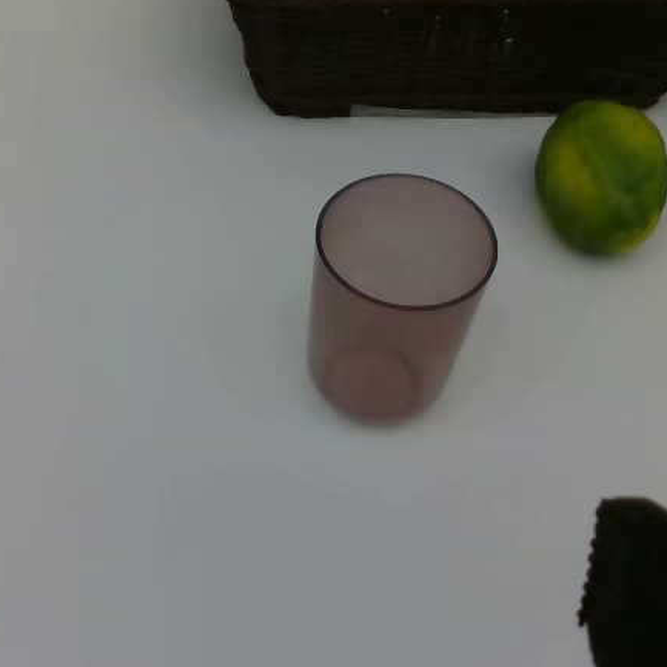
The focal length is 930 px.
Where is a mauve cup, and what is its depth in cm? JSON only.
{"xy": [407, 248], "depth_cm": 36.9}
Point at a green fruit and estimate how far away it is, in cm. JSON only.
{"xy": [601, 167], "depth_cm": 43.2}
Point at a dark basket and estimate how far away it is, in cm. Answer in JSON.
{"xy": [335, 40], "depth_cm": 47.4}
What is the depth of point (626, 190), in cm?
42.8
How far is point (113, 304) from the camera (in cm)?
44.7
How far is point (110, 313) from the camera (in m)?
0.44
